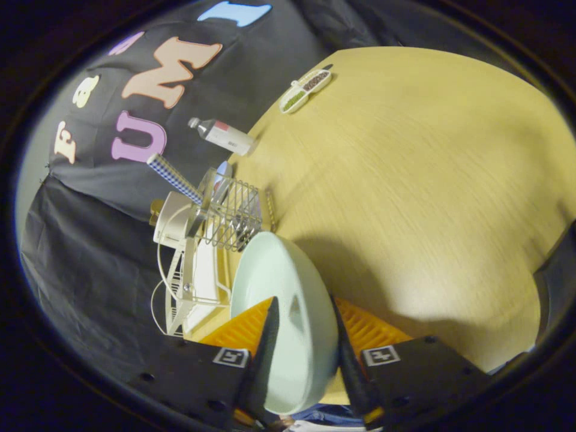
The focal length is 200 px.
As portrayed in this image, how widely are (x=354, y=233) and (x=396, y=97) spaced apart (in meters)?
0.192

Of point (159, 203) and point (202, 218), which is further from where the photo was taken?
point (159, 203)

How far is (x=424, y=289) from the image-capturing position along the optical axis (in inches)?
3.68

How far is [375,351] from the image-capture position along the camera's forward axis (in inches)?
2.24

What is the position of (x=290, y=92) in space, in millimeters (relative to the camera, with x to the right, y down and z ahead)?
(-5, -361, 408)

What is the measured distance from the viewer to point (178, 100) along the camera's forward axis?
553 millimetres

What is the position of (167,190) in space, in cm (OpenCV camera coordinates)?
(-65.0, -16.1, 90.3)

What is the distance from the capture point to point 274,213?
27.1cm

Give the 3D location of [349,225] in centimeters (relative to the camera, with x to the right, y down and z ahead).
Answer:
(5.2, 1.0, 16.2)

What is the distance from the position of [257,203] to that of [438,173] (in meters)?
0.225

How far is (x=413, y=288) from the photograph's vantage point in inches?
3.93

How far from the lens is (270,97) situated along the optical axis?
0.624 m

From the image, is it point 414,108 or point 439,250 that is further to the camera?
point 414,108

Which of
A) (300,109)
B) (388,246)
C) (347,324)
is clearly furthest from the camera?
(300,109)

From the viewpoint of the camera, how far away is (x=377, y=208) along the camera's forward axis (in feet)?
0.479

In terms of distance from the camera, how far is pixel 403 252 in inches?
4.56

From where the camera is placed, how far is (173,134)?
2.228 feet

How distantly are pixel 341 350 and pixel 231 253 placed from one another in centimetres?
30.9

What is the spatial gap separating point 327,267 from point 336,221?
0.160 ft

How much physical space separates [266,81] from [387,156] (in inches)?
26.49

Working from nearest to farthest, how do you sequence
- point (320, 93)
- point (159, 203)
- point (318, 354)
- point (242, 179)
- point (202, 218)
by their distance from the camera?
point (318, 354) → point (202, 218) → point (320, 93) → point (242, 179) → point (159, 203)

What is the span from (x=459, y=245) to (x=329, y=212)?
0.407 ft

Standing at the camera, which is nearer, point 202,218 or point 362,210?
point 362,210
